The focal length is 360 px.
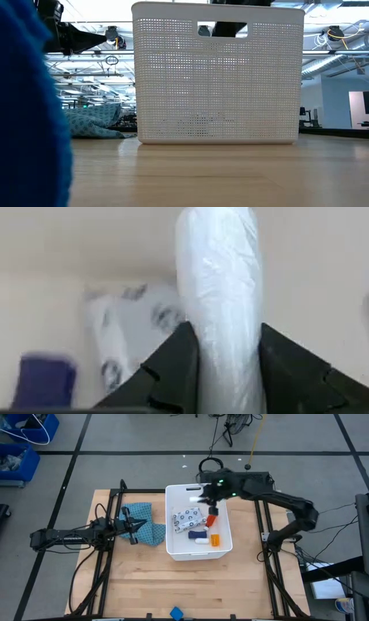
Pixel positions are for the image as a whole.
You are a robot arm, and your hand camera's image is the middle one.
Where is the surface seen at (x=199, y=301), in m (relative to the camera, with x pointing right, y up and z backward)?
(0.004, 0.003, -0.096)

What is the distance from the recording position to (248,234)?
0.102 meters

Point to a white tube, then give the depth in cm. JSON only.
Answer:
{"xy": [218, 301], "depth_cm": 9.4}

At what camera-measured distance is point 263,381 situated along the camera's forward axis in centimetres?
8.8

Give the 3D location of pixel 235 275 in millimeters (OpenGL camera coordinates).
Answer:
(14, 9, -96)

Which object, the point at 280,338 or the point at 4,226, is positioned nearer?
the point at 280,338

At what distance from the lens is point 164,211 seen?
263 mm

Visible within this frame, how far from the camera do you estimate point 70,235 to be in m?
0.284

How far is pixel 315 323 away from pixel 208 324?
0.169 m

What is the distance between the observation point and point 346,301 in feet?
0.710

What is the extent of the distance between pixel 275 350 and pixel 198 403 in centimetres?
2.4

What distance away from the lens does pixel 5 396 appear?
0.995 ft

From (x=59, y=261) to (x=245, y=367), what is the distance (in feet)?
0.860

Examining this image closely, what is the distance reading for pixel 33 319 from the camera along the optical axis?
0.337 metres

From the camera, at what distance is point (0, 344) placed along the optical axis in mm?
323

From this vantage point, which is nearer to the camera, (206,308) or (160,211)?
(206,308)

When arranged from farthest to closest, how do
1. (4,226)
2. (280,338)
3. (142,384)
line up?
(4,226)
(280,338)
(142,384)

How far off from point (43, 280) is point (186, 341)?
28.2cm
